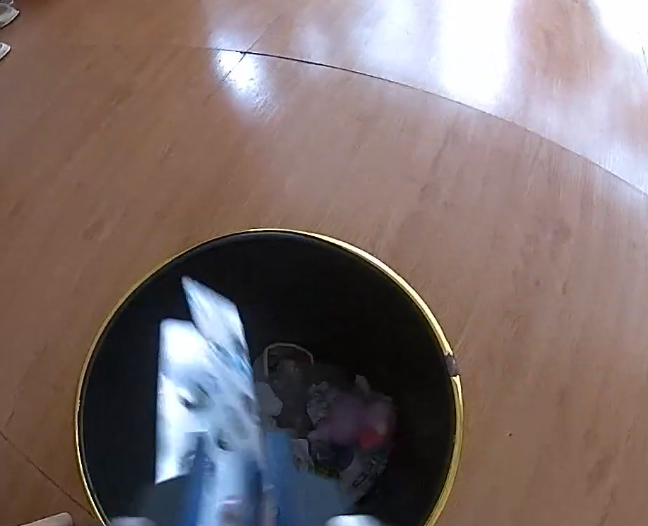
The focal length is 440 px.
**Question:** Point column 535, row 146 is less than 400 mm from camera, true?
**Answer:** no

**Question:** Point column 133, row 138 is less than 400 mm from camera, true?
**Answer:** no

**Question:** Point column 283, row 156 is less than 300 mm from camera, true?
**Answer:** no

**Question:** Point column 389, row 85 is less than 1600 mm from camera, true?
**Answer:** yes

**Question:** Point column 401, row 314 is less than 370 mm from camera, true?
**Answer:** yes

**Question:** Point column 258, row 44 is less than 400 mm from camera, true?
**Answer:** no

